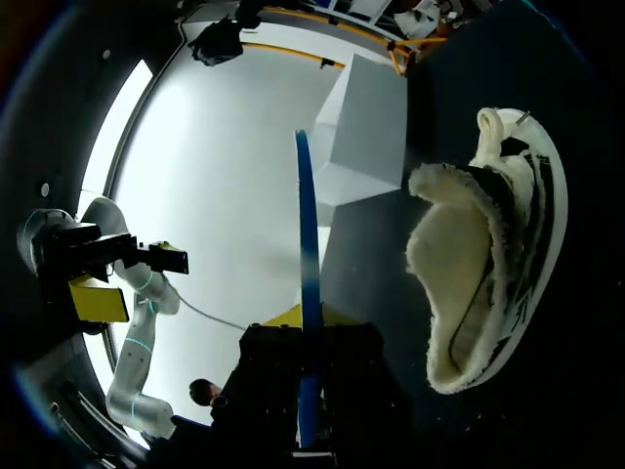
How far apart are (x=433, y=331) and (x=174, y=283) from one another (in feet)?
5.511

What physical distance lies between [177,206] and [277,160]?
2.775ft

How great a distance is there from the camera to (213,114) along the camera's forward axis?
1.333 meters

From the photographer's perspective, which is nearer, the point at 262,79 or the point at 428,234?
the point at 428,234

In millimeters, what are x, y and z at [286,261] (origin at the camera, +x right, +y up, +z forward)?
(-199, -212, 1495)

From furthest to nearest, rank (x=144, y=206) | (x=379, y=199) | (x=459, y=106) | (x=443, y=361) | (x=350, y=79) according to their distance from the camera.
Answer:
(x=144, y=206) > (x=379, y=199) > (x=350, y=79) > (x=459, y=106) > (x=443, y=361)

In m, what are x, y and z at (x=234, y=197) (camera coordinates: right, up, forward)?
(-0.569, 0.248, 1.404)

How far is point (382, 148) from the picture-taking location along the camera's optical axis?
13.17 inches

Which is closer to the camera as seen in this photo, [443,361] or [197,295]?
[443,361]

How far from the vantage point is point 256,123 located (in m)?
1.403

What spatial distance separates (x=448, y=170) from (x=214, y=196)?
5.026ft

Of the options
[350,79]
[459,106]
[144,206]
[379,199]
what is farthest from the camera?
[144,206]

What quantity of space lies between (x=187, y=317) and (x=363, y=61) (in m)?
1.809

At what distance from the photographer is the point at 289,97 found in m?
1.433

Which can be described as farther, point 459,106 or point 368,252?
point 368,252

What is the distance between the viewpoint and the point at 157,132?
123.3cm

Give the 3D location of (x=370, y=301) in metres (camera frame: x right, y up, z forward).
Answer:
(0.106, -0.128, 0.360)

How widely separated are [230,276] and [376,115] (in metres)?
1.404

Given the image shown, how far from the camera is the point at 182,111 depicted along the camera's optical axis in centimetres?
127.5

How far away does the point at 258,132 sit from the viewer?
1411 millimetres

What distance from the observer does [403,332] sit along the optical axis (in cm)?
24.9

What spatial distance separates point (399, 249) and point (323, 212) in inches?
50.29

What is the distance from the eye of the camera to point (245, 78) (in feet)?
4.463
